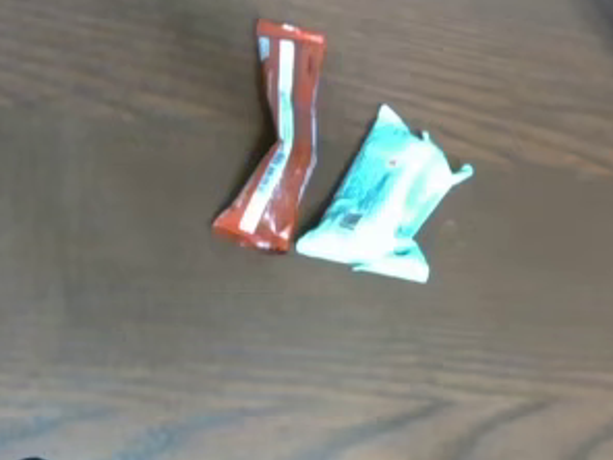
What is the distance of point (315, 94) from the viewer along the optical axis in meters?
0.470

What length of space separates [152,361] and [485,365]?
0.737 feet

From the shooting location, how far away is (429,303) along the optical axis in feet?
1.530

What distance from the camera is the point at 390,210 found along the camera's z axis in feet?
1.425

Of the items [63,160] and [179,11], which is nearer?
[63,160]

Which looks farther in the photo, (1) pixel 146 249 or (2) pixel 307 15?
(2) pixel 307 15

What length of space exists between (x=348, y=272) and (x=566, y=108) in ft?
0.782

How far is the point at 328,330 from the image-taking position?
446mm

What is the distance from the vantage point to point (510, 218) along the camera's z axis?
0.498 m

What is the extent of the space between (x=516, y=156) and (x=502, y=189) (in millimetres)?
32

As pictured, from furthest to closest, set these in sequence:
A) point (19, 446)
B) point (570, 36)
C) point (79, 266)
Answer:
point (570, 36) → point (79, 266) → point (19, 446)

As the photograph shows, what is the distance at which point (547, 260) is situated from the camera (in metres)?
0.496

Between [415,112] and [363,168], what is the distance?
0.078 meters

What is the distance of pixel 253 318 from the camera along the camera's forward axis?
438mm

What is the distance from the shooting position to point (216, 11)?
1.611ft

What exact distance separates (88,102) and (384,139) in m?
0.195

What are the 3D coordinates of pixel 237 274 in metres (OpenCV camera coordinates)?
(-0.043, 0.029, 0.443)

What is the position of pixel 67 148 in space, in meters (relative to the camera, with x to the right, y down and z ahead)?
(-0.148, -0.051, 0.442)

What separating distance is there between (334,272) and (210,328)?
0.090 m

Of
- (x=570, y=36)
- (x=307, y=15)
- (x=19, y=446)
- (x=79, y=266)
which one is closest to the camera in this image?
(x=19, y=446)

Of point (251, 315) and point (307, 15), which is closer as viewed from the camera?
point (251, 315)

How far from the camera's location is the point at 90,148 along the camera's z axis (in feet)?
1.462

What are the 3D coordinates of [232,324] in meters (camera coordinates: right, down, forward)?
(-0.045, 0.060, 0.434)
